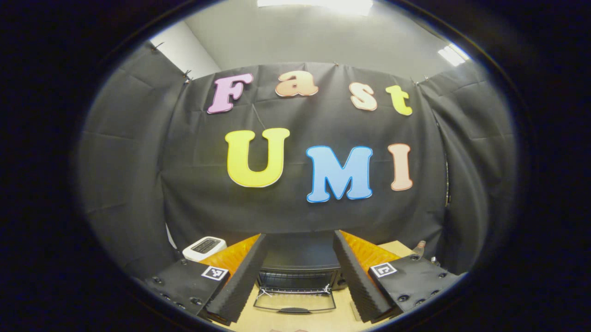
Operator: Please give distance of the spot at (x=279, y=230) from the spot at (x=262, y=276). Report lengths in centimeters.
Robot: Somewhere around 30.6 centimeters.
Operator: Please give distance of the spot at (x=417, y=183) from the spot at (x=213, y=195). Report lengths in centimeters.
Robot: Somewhere around 126.1 centimeters.
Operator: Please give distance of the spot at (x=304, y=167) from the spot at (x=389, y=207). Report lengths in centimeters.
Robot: Somewhere around 57.4 centimeters.
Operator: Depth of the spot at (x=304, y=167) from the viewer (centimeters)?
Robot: The spot at (x=304, y=167) sits about 73.2 centimeters away.
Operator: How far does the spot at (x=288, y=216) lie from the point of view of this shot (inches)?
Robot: Estimated at 28.1 inches.
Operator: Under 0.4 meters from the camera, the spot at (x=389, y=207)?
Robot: Nope.
